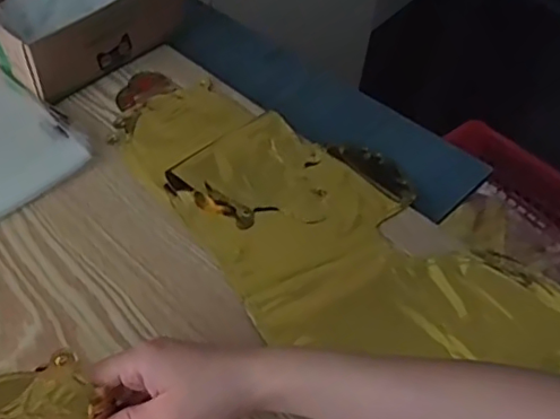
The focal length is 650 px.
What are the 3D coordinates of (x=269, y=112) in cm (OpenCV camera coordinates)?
(-1.1, -8.8, 61.2)

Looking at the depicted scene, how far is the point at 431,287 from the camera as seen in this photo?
0.505 metres

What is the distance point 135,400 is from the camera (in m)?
0.387

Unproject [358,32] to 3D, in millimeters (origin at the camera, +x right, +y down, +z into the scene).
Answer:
(162, -383, 1507)

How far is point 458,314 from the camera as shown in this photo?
49.1cm

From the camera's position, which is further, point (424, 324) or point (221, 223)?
point (221, 223)

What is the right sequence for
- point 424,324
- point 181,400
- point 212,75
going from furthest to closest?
1. point 212,75
2. point 424,324
3. point 181,400

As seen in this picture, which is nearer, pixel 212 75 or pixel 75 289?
pixel 75 289

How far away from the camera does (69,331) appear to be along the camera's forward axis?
0.460m

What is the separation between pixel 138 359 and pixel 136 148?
264mm

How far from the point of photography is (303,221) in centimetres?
54.5

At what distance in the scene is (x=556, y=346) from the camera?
1.598 feet

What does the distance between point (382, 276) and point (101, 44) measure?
13.74 inches

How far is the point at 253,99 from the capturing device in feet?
2.100

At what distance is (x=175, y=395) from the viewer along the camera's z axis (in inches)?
14.32

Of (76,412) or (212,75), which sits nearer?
(76,412)

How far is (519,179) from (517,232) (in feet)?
0.271

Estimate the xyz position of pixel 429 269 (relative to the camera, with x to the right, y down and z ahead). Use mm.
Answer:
(110, 46, 508)

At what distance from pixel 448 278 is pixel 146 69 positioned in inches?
14.21

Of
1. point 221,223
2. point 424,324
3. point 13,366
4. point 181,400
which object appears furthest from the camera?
point 221,223

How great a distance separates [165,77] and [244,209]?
0.190m

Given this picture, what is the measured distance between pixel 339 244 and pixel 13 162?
29.4 centimetres

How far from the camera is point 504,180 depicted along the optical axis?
1.092m
